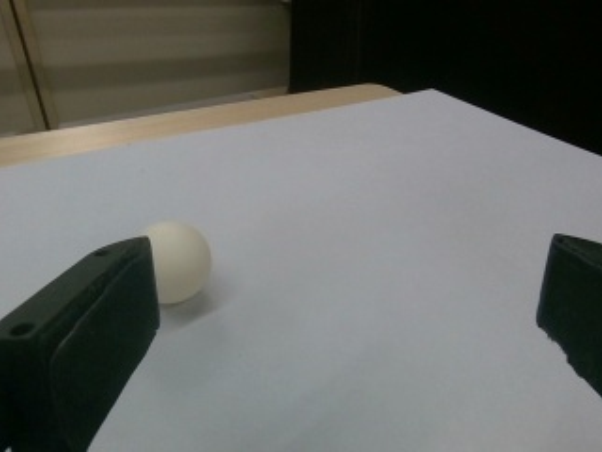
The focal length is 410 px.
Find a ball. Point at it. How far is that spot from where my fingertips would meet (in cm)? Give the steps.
Where the fingertips would meet: at (341, 253), depth ≈ 11.4 cm
Ball: at (177, 260), depth ≈ 18.7 cm
Ahead = object depth − fingertip depth = 18.7 − 11.4 = 7.3 cm
Right of the fingertips ≈ -6.9 cm
Down from the fingertips ≈ 0.8 cm
Total distance = √(ahead² + right² + down²) = √(7.3² + (-6.9)² + 0.8²) = 10.1 cm
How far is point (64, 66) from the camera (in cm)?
124.6
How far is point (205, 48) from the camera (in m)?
1.489
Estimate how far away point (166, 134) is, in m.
0.401
